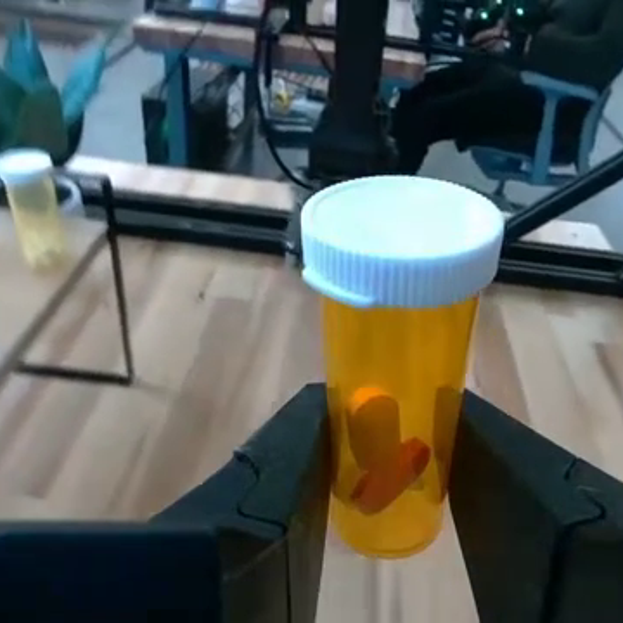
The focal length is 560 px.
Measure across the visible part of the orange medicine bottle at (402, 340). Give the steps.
Physical size ≈ 6.6 cm
Endpoints: (402, 177), (402, 556)
Size in pixels = 556 - 177 = 379 px
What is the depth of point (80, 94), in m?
0.484
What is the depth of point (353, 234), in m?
0.076
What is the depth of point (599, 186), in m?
0.564
